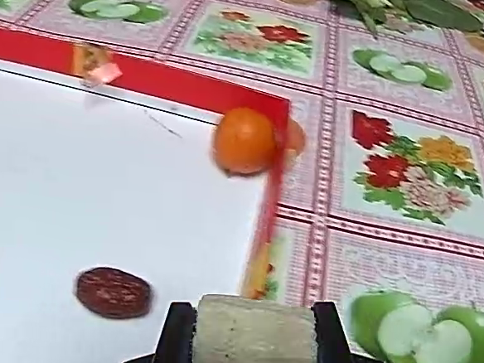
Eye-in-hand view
After mirroring the image left-to-right, would the orange at (246, 140) sit to the left or right of the dark red date? -> Left
Which one, the dark red date or the pale cylindrical fruit chunk, is not the leftmost of the two? -> The pale cylindrical fruit chunk
If a portrait-mode effect kept the foreground crisp and blurred the background, which of the dark red date or the pale cylindrical fruit chunk would end up sharper? -> The pale cylindrical fruit chunk
